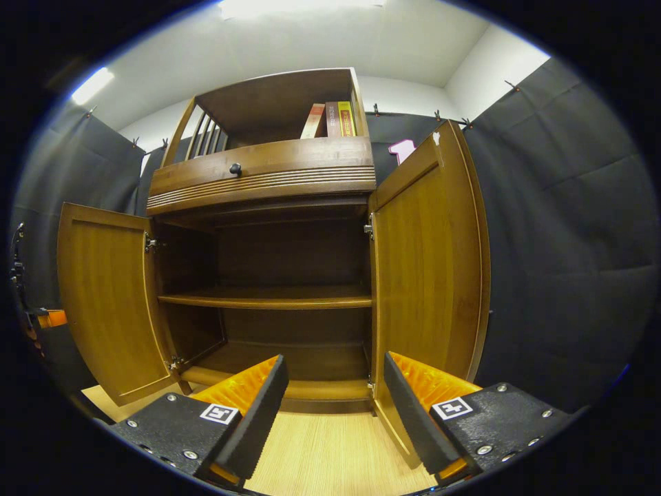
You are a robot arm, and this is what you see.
Is the point at (206, 264) further away from the camera than the point at (193, 319)? Yes or no?
Answer:
Yes.
Is the point at (452, 262) further away from the camera than the point at (173, 388)? Yes or no?
Answer:
No.
Is the point at (346, 385) further away from the camera than the point at (206, 328)? Yes or no?
Answer:
No.
Tell me the distance from the camera to the point at (446, 101). (in meters) Use a full sentence.
Answer:
The camera sees the point at (446, 101) at a depth of 1.501 m.
Report the point-to-point distance between the point at (452, 262) and the point at (206, 264). (in meters) Use a full sentence.
Answer:
The point at (452, 262) and the point at (206, 264) are 0.820 m apart.
How far is the point at (446, 101) away from the point at (206, 328), in meters? Use a full sentence.
Answer:
The estimated distance from the point at (206, 328) to the point at (446, 101) is 2.703 m.
